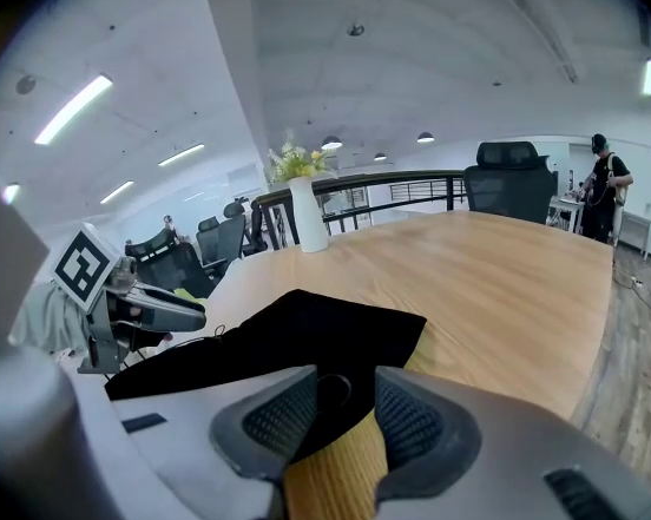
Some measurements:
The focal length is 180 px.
Is the camera more than 1100 cm away from pixel (447, 138)?
=> No
How far is pixel (471, 260) to the bag at pixel (285, 322)?
=> About 38.4 cm
Say which is more distant from the camera: the bag at pixel (285, 322) or pixel (471, 260).
=> Pixel (471, 260)
Need to know if pixel (406, 232) is further from the camera than pixel (487, 288).
=> Yes
What depth does the camera see pixel (486, 275) at?
=> About 24.4 cm
which is deeper pixel (361, 434) or pixel (235, 143)
=> Pixel (235, 143)
